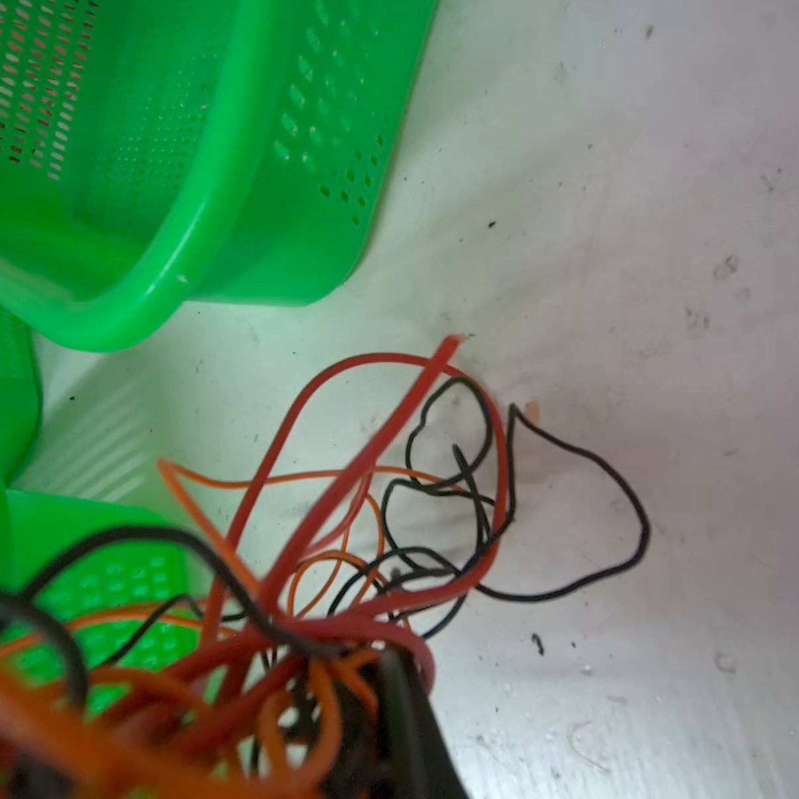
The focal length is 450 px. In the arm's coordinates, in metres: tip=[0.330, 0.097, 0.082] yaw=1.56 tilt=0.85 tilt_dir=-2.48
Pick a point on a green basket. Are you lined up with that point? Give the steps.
Green basket: at (150, 151)
Going straight down, the gripper lands at: (362, 653)
Gap right in the image ≈ -0.211 m
Gap up in the image ≈ 0.234 m
Image right, in the arm's axes = (cos(yaw), sin(yaw)) = (cos(1.56), sin(1.56)) = (0.011, 1.000)
Image up, in the arm's axes = (-sin(yaw), cos(yaw)) = (-1.000, 0.011)
Move = gap right × image right + gap up × image up = -0.211 × (0.011, 1.000) + 0.234 × (-1.000, 0.011) = (-0.236, -0.208) m
Goal = tip + move = (0.330, 0.097) + (-0.236, -0.208) = (0.094, -0.111) m
Distance to move = √((-0.236)² + (-0.208)²) = 0.315 m
Lined up (within 0.02 m)? 0.315 ≥ 0.02, so no
